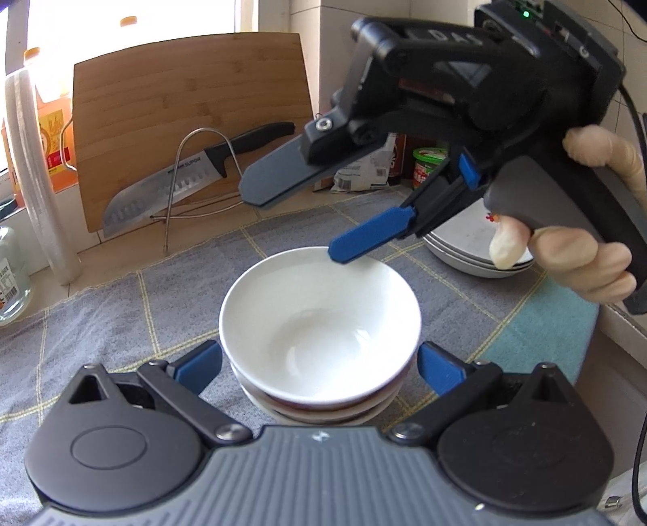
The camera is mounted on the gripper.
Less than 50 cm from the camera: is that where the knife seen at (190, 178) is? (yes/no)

Yes.

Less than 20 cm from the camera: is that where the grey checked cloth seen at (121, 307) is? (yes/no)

No.

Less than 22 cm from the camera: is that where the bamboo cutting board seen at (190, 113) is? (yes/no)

No.

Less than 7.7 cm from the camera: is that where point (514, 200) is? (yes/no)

No.

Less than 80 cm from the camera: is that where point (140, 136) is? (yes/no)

Yes.

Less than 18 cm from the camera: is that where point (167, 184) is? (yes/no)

No.

